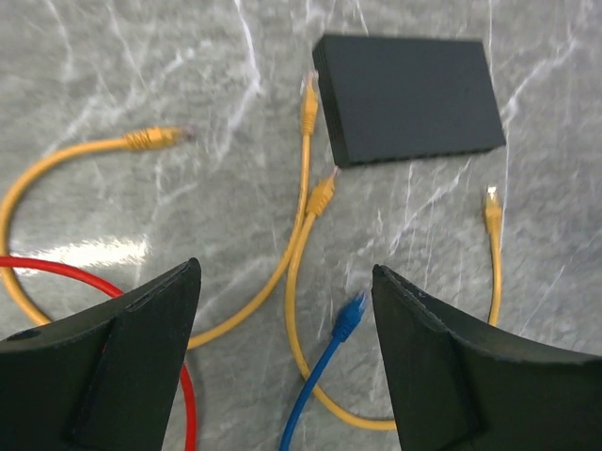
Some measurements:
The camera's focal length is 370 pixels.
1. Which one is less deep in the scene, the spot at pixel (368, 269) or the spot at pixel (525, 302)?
spot at pixel (368, 269)
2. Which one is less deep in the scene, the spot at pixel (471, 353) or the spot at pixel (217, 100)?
spot at pixel (471, 353)
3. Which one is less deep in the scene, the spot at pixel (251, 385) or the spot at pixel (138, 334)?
spot at pixel (138, 334)
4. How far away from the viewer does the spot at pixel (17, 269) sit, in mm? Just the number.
209
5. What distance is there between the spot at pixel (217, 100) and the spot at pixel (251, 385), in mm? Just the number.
200
